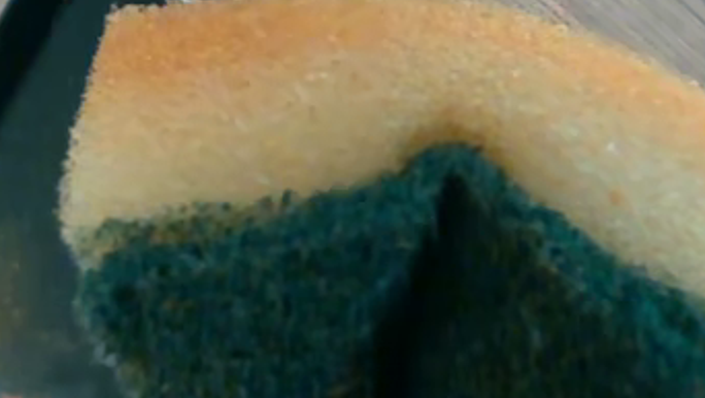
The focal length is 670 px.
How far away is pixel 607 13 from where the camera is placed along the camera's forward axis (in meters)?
0.369

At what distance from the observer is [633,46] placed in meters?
0.373

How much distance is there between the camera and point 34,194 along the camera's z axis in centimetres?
27.7

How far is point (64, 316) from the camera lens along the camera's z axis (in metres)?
0.278

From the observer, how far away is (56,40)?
281 mm

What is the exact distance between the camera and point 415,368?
6.8cm

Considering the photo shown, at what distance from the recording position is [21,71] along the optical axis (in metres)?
0.275
